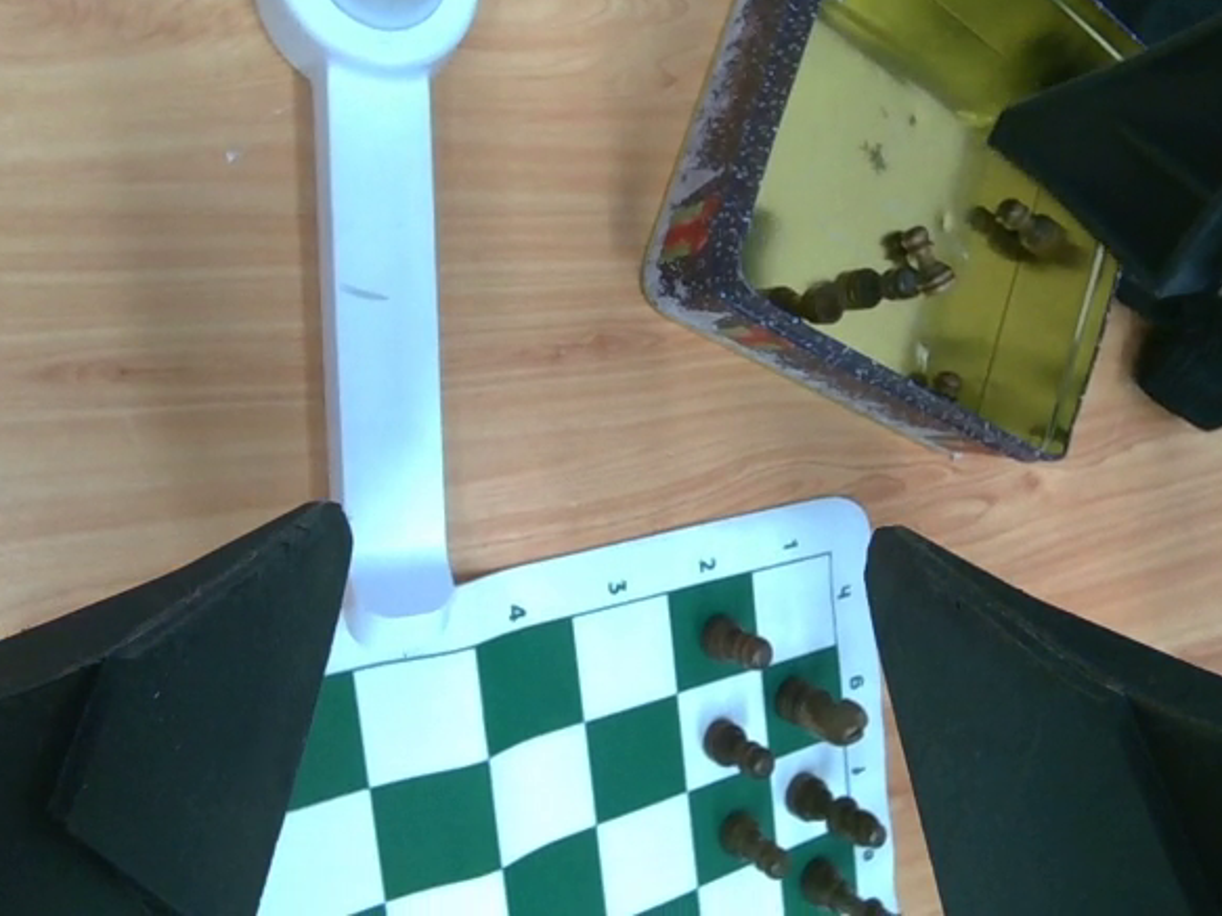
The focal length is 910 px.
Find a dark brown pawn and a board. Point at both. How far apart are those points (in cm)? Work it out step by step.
Dark brown pawn: at (730, 747), depth: about 32.4 cm
Board: at (514, 789), depth: about 29.4 cm
Gap across the image: about 7.4 cm
Depth gap = 32.4 - 29.4 = 3.0 cm
Straight-line distance = sqrt(gap across the image^2 + depth gap^2) = sqrt(7.4^2 + 3.0^2) = 8.0 cm
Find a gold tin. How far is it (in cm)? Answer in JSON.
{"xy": [914, 19], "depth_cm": 36.1}
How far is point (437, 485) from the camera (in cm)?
26.1
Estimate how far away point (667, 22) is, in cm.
31.5
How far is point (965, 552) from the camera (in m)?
0.390
